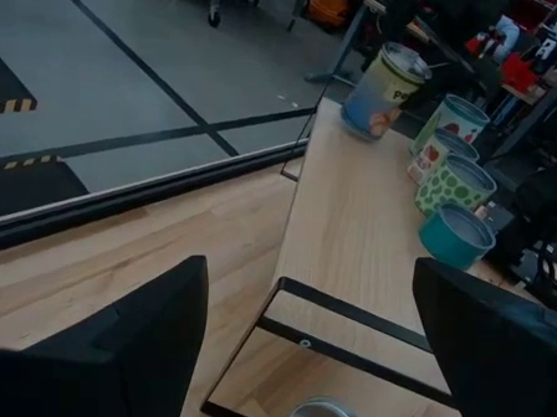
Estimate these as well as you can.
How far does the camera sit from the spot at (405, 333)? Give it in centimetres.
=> 25.1 centimetres from the camera.
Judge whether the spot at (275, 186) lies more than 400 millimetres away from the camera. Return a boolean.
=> true
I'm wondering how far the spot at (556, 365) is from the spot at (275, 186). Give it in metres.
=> approx 0.574 metres
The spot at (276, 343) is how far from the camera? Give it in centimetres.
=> The depth is 42.4 centimetres.
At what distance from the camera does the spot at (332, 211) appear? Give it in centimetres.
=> Looks like 38.0 centimetres.
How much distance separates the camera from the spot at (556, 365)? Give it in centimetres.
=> 6.0 centimetres from the camera.
